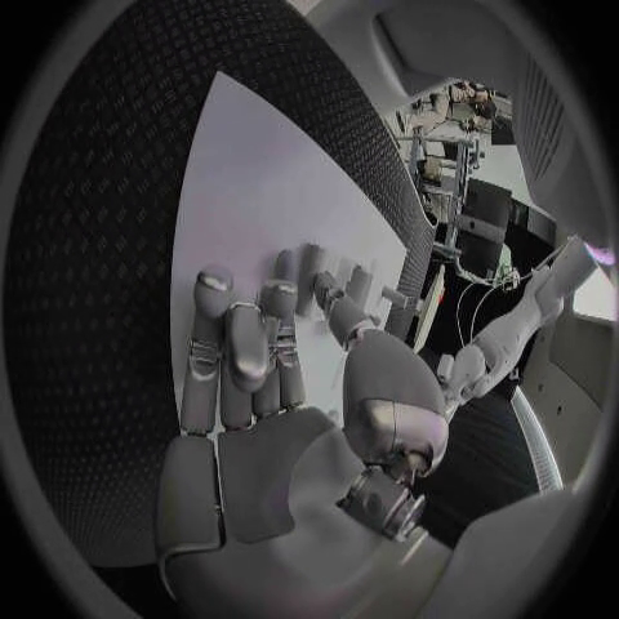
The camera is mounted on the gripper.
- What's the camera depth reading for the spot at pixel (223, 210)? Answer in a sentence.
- The spot at pixel (223, 210) sits about 9.1 cm away.
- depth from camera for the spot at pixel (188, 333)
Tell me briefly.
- Close to 9.8 cm.
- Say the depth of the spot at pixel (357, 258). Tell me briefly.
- 20.0 cm or so.
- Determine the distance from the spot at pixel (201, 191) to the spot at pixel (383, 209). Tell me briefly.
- Around 22.8 cm.
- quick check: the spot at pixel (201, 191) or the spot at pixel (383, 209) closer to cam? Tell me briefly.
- The spot at pixel (201, 191), I think.
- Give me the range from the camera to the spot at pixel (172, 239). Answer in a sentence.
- The spot at pixel (172, 239) sits about 8.0 cm away.
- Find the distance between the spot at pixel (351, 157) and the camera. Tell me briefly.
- Somewhere near 14.7 cm.
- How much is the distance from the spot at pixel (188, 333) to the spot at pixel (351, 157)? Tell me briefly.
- ~18.9 cm
